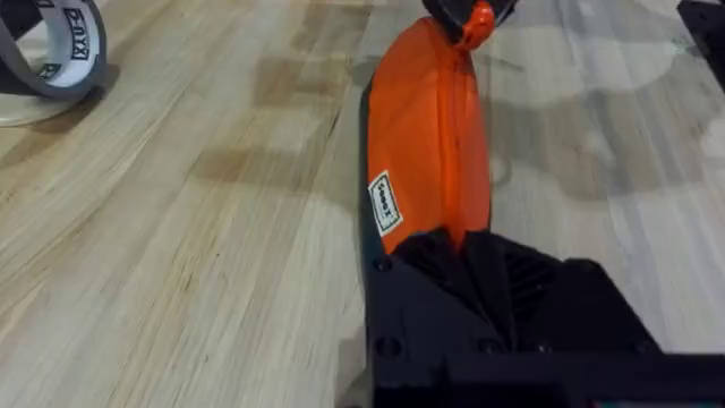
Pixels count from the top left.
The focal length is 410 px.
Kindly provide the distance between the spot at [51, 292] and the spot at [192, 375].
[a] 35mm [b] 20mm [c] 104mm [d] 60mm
[c] 104mm
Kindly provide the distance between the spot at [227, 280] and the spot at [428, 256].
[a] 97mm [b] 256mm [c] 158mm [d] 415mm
[c] 158mm
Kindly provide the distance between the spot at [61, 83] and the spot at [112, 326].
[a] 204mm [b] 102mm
[a] 204mm
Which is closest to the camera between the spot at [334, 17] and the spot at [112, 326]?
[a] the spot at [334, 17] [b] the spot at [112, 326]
[b] the spot at [112, 326]
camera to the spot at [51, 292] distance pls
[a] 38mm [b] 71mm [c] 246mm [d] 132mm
[c] 246mm
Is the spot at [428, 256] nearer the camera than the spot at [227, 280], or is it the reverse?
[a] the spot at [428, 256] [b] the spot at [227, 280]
[a] the spot at [428, 256]
